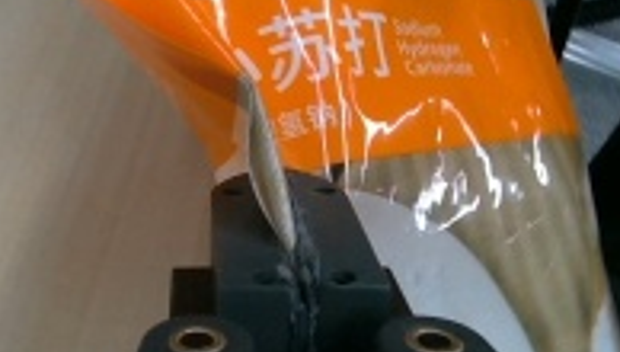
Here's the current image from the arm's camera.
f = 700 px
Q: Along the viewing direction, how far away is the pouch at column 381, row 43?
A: 12.1 cm
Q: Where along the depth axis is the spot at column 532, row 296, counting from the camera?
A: 12.9 cm
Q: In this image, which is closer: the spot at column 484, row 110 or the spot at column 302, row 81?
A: the spot at column 302, row 81
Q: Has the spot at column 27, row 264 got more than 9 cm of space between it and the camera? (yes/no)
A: yes
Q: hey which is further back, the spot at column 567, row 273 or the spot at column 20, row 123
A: the spot at column 20, row 123
